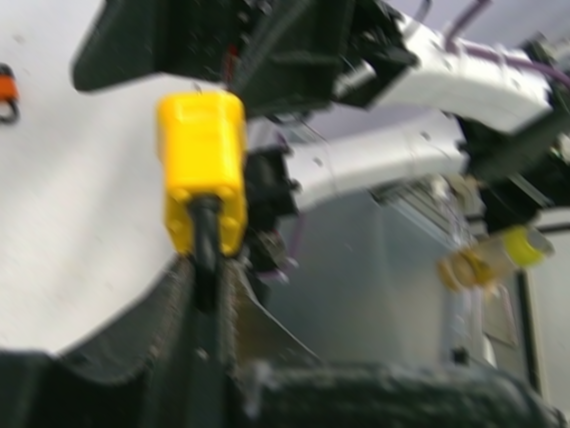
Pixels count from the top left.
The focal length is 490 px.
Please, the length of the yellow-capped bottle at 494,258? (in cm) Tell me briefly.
That's around 18.3 cm.

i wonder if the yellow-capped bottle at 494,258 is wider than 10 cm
No

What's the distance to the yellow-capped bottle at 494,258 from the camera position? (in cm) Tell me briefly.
Looks like 82.7 cm.

